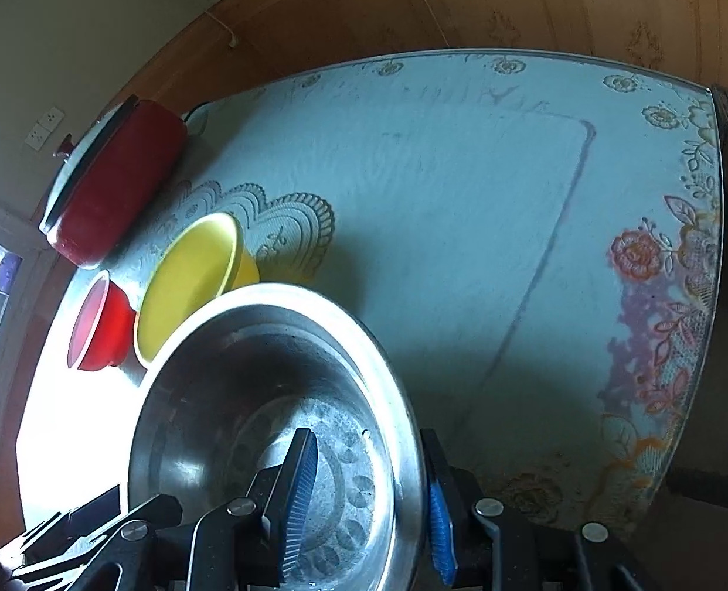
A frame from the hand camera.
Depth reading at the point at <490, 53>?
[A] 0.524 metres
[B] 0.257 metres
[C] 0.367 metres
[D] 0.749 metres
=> [B] 0.257 metres
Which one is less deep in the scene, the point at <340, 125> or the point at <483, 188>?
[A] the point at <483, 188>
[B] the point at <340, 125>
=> [A] the point at <483, 188>
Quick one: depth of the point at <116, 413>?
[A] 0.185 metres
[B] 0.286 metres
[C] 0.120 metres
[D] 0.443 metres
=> [B] 0.286 metres
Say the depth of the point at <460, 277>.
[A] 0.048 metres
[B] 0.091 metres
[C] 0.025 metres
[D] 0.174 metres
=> [D] 0.174 metres
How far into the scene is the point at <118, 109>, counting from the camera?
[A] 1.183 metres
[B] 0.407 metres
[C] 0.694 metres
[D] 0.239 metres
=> [B] 0.407 metres
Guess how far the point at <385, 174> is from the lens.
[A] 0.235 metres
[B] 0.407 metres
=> [A] 0.235 metres
